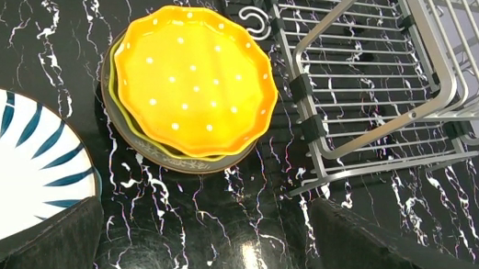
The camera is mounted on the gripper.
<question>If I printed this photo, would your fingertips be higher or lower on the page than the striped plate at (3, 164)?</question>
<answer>In the photo, the fingertips appear lower than the striped plate at (3, 164).</answer>
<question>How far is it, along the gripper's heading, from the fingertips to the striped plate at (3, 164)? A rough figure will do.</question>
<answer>5 inches forward.</answer>
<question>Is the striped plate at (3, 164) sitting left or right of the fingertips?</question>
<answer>Confirmed: left.</answer>
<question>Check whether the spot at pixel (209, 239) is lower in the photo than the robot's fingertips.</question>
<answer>Yes.</answer>
